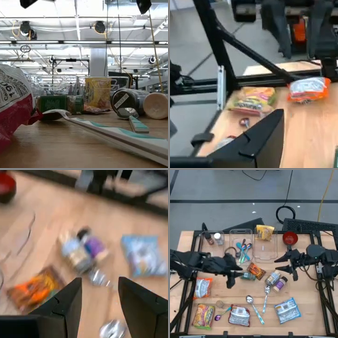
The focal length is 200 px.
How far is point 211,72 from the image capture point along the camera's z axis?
296.2 centimetres

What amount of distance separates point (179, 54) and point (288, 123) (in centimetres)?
361.3

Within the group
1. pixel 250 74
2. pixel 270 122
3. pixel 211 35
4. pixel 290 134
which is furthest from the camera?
pixel 250 74

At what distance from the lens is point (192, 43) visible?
421.9cm

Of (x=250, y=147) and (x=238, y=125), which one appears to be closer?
(x=250, y=147)

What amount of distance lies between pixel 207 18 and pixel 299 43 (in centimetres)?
231.2

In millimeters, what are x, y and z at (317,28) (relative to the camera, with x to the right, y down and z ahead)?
(87, -76, 263)

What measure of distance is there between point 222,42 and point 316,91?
0.345 m

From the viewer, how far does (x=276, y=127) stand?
0.266 feet

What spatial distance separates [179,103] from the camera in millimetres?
2406

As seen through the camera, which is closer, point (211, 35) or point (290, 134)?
point (290, 134)

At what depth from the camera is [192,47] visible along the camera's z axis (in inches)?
158.58

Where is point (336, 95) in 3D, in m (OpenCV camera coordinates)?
(0.259, 0.037, 0.595)

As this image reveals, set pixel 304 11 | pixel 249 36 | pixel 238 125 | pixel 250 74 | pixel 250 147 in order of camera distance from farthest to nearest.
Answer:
pixel 249 36
pixel 250 74
pixel 238 125
pixel 304 11
pixel 250 147

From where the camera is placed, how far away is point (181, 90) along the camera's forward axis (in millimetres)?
858

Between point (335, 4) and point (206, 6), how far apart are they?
44.9 cm

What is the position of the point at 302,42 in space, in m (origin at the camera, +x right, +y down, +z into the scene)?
(0.688, -0.584, 2.766)

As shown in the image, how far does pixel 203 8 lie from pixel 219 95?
0.276 metres

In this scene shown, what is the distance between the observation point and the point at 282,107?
2.041 feet

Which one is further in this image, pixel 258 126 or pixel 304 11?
pixel 304 11

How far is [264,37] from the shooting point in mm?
3729

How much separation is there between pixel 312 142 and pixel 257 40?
3.298 meters

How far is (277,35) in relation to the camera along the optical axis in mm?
278
